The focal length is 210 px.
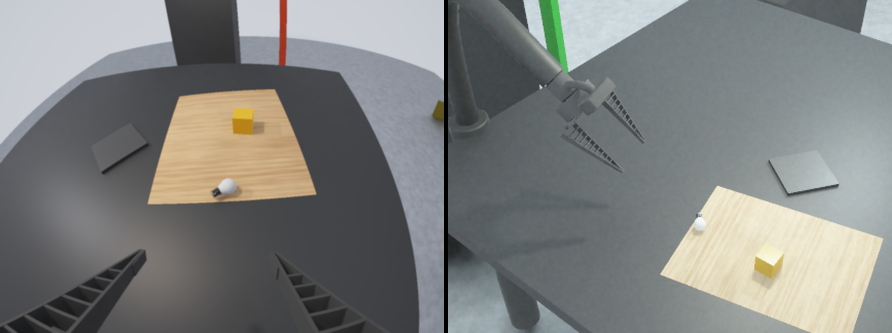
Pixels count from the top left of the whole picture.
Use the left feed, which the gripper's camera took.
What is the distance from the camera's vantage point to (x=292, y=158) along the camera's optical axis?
1.089ft

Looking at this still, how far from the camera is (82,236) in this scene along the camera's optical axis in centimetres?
26.1

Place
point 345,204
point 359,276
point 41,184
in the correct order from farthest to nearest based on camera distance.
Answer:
point 41,184 → point 345,204 → point 359,276

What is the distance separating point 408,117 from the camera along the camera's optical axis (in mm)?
1580

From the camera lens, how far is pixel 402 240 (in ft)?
0.669

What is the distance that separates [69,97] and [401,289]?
1139 millimetres

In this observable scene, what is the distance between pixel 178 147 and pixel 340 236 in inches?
12.02

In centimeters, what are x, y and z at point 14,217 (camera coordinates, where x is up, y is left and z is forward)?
(-11.5, 46.7, 28.8)

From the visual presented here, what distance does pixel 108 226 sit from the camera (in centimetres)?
27.2

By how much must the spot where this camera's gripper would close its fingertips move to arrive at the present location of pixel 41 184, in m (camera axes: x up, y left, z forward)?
(0.016, 0.405, 0.232)

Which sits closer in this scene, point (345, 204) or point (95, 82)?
point (345, 204)

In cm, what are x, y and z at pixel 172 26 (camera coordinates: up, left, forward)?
(104.2, 37.0, 127.3)

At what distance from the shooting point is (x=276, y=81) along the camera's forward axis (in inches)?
21.30

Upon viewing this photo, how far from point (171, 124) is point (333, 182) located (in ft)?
1.106

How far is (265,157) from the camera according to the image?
1.114ft

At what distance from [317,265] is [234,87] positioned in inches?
18.38

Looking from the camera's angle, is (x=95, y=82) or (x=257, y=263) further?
(x=95, y=82)

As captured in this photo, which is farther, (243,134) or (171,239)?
(243,134)

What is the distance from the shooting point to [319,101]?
454 mm

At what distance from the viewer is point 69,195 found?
1.048 feet

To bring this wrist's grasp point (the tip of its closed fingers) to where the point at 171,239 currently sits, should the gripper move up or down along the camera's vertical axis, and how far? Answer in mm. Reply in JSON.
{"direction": "down", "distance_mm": 39}

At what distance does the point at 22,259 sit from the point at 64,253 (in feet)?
0.395

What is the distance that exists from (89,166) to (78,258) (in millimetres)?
202

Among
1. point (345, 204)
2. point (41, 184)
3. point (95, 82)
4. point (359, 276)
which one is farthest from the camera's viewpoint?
point (95, 82)

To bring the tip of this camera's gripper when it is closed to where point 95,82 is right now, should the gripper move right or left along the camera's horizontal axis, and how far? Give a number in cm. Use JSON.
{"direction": "left", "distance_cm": 56.1}

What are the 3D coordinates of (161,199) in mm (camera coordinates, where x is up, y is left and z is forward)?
(-50, 91, 300)

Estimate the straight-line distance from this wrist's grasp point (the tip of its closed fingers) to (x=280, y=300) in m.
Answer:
0.138
